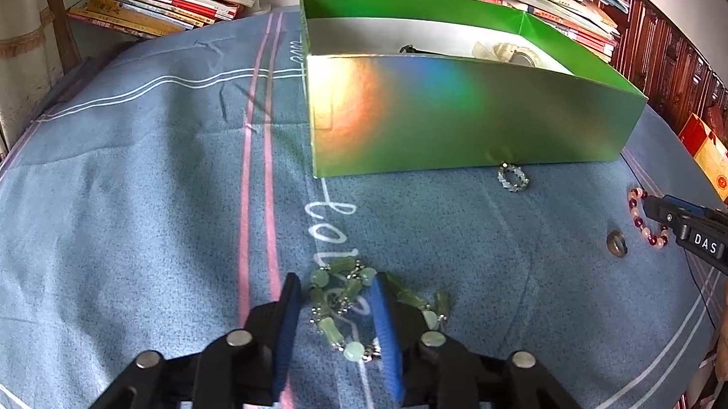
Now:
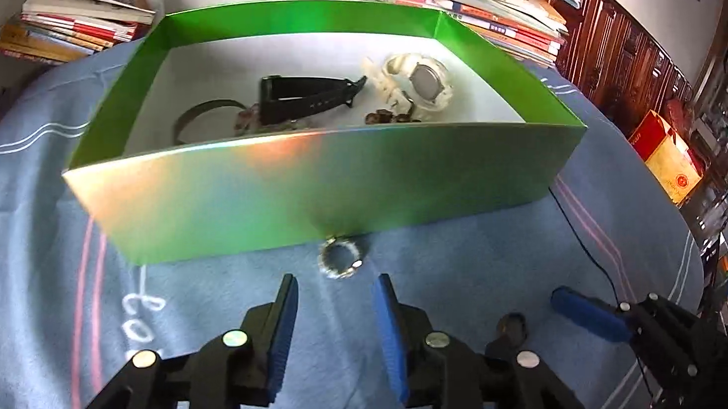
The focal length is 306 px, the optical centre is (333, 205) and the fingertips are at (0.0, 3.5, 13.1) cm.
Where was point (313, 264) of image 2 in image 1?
[479, 182]
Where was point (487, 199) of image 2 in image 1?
[583, 151]
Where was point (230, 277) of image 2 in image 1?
[414, 188]
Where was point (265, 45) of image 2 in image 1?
[385, 27]
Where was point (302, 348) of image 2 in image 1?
[486, 241]
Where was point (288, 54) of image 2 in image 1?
[405, 37]
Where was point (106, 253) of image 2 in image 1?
[275, 169]
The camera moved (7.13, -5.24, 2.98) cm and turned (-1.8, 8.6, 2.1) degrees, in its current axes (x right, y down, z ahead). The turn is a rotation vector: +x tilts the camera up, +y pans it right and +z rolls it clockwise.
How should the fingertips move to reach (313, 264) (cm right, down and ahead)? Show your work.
In image 1: (479, 182)
Lens distortion: too large to triangulate
Depth by eye ≈ 15.3 cm
Right of the camera = (x - centre x) × depth / focal length = (313 - 333) × 15.3 / 306 = -1.0 cm
Down from the camera = (y - centre y) × depth / focal length = (264 - 205) × 15.3 / 306 = 3.0 cm
From the fingertips = (right, down, depth) - fingertips = (-1.0, 3.0, 15.3) - (0.0, 3.5, 13.1) = (-1.0, -0.5, 2.2) cm
Would the fingertips close on that exact spot? no
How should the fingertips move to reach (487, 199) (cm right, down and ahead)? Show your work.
In image 1: (583, 151)
Lens distortion: too large to triangulate
Depth by eye ≈ 16.8 cm
Right of the camera ≈ 9.3 cm
Down from the camera ≈ -0.4 cm
From the fingertips = (right, down, depth) - fingertips = (9.3, -0.4, 16.8) - (0.0, 3.5, 13.1) = (9.3, -3.9, 3.7) cm
Would the fingertips close on that exact spot? no
